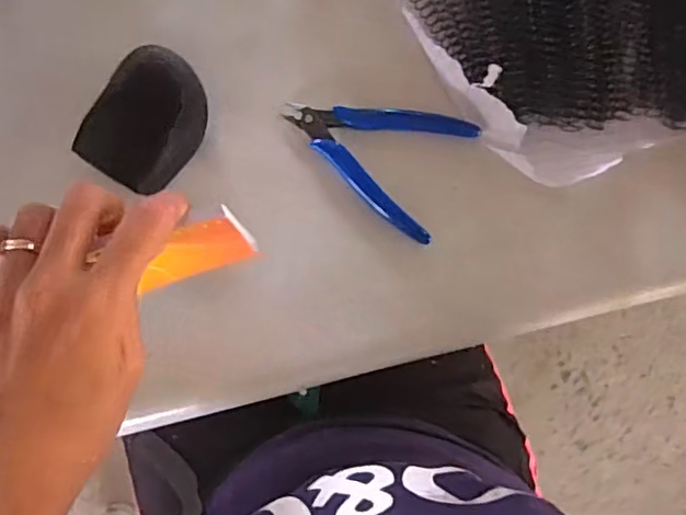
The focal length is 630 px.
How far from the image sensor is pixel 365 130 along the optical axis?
41.2 cm

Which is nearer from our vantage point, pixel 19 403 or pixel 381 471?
pixel 19 403

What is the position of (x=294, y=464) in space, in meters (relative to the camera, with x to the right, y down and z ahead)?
(-0.034, 0.144, 0.439)

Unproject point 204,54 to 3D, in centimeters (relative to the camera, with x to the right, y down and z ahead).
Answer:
(-9.1, -13.3, 41.5)

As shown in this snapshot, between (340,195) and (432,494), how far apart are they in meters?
0.187

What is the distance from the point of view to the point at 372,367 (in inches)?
15.75

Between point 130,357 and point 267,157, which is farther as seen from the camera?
point 267,157

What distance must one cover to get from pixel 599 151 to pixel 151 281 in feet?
0.965

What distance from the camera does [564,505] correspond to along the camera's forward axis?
1174 millimetres

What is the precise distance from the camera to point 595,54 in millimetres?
418

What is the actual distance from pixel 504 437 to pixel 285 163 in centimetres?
31.2

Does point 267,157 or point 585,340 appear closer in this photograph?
point 267,157

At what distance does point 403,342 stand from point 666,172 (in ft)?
0.680

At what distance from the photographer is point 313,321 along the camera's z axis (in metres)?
0.398

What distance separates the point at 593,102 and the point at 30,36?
376mm

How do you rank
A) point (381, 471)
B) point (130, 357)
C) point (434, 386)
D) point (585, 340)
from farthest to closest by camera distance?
point (585, 340) > point (434, 386) > point (381, 471) > point (130, 357)

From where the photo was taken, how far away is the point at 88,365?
9.85 inches

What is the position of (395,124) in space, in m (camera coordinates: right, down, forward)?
(0.034, -0.087, 0.414)

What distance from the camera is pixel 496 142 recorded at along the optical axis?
0.411m

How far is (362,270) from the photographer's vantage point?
40.0 cm

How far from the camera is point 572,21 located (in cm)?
41.5

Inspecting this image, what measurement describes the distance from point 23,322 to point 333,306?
193 millimetres

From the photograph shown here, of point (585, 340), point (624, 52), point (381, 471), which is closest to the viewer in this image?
point (381, 471)
